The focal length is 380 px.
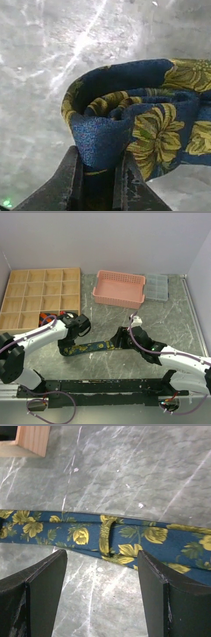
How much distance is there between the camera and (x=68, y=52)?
0.711ft

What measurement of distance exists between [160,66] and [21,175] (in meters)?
0.15

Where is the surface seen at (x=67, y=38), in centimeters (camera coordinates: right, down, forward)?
(-2.1, -3.7, 21.3)

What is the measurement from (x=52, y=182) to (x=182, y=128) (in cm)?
8.0

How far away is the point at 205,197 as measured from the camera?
224mm

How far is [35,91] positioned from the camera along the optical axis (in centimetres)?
23.8

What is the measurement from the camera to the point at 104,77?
0.562 ft

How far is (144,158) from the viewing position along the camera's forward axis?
0.508 feet

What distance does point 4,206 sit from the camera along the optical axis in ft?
0.98

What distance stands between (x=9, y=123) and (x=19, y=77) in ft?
0.13

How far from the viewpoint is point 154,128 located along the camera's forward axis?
0.15 m

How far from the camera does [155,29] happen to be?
19.1 centimetres

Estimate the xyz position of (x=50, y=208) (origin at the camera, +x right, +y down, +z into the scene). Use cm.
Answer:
(-1.2, 2.4, 8.7)

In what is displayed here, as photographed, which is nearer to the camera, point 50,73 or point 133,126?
point 133,126

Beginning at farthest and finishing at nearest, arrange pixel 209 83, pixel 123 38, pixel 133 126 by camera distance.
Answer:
pixel 123 38, pixel 209 83, pixel 133 126

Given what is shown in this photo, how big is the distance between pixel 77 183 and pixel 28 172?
0.17m

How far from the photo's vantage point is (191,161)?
7.48 inches

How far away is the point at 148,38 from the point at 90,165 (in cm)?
9.6

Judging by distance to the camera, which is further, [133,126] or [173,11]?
[173,11]

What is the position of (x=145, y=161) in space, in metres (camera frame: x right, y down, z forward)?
(0.017, 0.023, 0.156)

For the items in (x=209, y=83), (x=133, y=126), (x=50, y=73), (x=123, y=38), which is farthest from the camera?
(x=50, y=73)
